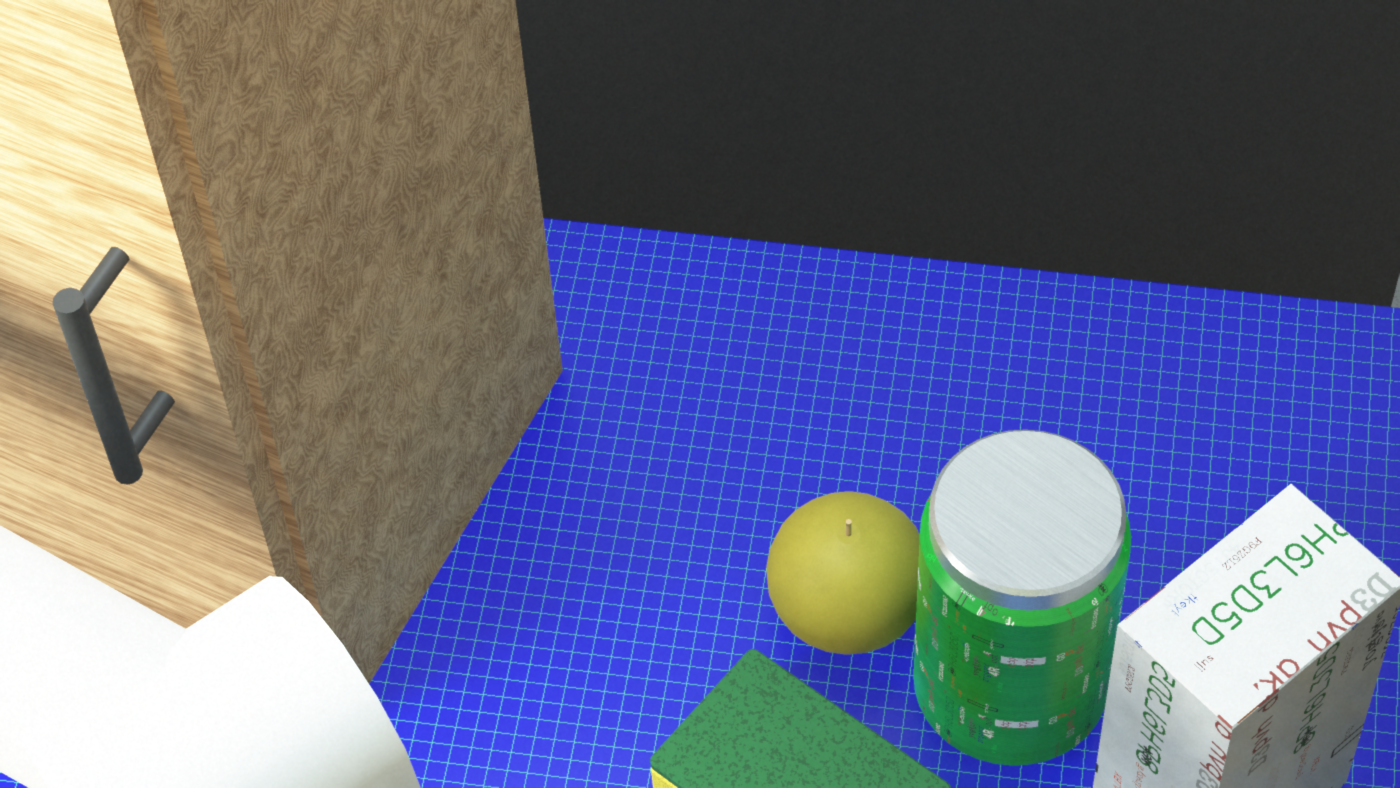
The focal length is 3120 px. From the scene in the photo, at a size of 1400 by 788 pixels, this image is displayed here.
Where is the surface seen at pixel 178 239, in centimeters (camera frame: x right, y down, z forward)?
(-17.9, -5.3, 107.1)

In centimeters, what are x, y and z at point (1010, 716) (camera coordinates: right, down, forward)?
(13.1, 13.6, 131.3)

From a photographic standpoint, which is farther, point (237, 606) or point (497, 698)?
point (497, 698)

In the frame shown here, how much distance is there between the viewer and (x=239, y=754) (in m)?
1.019

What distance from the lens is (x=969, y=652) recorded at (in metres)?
1.281

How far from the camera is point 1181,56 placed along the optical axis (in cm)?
186.5

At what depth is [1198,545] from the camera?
1415 mm

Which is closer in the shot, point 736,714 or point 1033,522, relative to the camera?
point 1033,522

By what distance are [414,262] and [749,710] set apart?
0.818 ft

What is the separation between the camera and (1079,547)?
1.245 metres

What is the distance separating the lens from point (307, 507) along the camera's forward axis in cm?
125.1

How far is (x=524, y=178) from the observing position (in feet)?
4.404

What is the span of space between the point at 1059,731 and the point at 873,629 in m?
0.091

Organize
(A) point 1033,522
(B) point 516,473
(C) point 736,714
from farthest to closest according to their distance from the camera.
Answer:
(B) point 516,473, (C) point 736,714, (A) point 1033,522

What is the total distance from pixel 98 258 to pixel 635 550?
384 millimetres

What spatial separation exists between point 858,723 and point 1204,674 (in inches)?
8.01

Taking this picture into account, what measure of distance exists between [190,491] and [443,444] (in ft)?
0.535

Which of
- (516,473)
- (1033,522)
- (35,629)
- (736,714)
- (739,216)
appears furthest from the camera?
(739,216)

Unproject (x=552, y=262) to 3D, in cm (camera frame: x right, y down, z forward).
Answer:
(-7.2, -6.4, 151.7)

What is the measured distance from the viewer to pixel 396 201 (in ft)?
4.009

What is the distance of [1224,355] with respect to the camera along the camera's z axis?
1.473m

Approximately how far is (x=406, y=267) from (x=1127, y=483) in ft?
1.228
